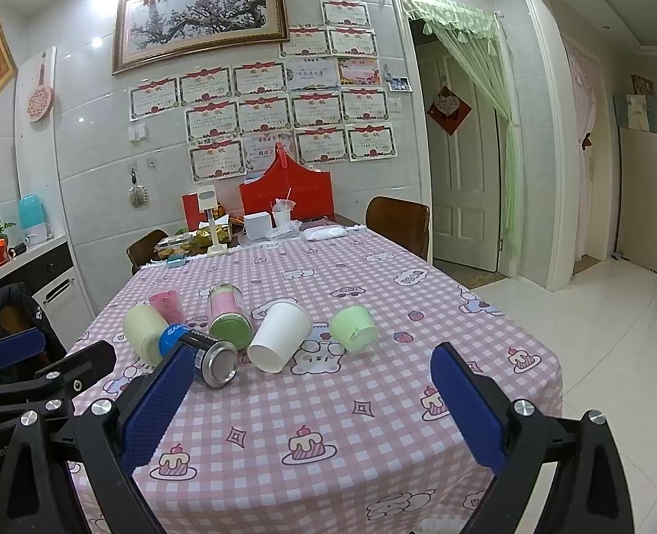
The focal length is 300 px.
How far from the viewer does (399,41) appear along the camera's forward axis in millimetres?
1386

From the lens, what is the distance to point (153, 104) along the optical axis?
1179 mm

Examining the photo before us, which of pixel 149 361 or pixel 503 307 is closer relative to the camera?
pixel 149 361

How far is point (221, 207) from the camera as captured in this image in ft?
4.451

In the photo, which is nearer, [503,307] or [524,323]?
[524,323]

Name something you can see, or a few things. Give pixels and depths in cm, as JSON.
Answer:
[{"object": "small pink cup", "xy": [165, 304], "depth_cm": 48.9}, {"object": "pink-and-green jar", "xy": [228, 316], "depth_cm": 42.2}, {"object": "blue can", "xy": [201, 353], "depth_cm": 34.0}, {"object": "small green cup", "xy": [354, 328], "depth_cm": 38.9}, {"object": "white paper cup", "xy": [280, 336], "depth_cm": 38.6}, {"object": "pale yellow cup", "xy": [144, 330], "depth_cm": 38.4}]

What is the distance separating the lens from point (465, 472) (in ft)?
0.847

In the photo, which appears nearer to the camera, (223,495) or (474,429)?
(474,429)

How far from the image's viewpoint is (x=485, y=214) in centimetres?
221.6

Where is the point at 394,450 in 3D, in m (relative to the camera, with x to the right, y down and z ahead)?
(0.067, 0.181, 0.252)

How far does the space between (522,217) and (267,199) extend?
1.931 metres

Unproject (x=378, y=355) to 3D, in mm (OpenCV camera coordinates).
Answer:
(71, 124, 404)

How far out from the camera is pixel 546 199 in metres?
1.730

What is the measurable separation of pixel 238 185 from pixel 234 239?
414 mm

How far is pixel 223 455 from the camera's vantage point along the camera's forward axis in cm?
25.6

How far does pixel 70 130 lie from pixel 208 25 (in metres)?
0.962

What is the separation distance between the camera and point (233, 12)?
3.611 ft

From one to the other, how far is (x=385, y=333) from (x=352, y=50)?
158.3 cm
